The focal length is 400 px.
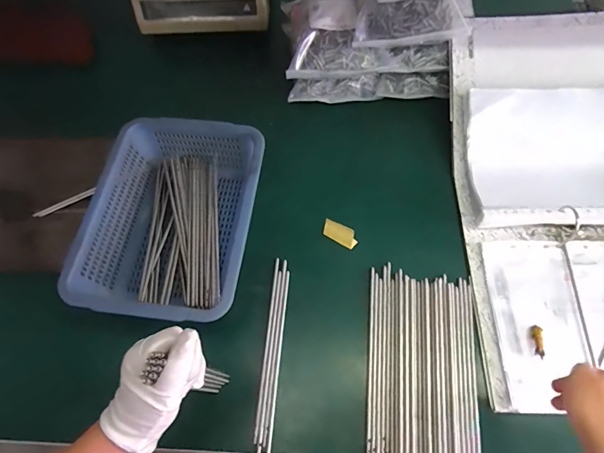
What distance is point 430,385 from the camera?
1.728 feet

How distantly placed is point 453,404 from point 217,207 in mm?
443

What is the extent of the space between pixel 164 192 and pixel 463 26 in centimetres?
56.0

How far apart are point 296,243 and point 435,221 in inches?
10.11

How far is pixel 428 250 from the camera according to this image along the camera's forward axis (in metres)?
0.715

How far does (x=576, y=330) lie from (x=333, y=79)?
544 mm

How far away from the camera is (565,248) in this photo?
58.7 cm

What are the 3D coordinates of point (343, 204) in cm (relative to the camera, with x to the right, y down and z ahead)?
(7.5, -3.9, 71.8)

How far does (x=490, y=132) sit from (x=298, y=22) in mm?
385

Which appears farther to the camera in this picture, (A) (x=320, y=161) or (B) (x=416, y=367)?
(A) (x=320, y=161)

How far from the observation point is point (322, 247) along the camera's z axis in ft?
2.290

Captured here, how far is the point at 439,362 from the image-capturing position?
1.772 ft

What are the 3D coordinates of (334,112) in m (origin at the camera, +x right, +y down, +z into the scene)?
(0.059, -0.208, 0.722)

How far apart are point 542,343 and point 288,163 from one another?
467 mm

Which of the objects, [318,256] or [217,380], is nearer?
[217,380]

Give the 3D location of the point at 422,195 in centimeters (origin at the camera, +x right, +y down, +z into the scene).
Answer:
(21.9, -5.7, 72.6)

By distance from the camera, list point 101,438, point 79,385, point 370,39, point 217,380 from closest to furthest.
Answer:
point 101,438 → point 217,380 → point 79,385 → point 370,39

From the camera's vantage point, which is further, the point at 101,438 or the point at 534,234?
the point at 534,234

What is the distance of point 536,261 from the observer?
1.913 ft

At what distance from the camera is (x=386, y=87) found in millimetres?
738

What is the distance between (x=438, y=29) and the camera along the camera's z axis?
65.3cm

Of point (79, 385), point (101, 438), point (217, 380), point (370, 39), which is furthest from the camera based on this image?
point (370, 39)

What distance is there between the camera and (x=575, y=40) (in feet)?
2.106
